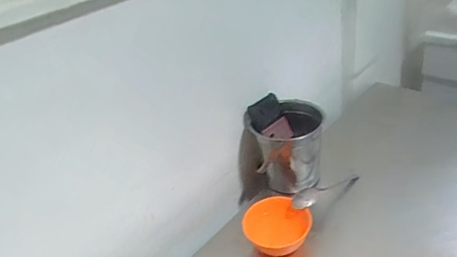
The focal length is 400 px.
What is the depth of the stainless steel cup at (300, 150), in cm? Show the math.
Edge pixels: (286, 99), (286, 193)
Real size ≈ 17.6 cm
Size in pixels = 193 - 99 = 94 px
Distance = focal length · real size / size in pixels = 400 · 17.6 / 94 = 74.9 cm
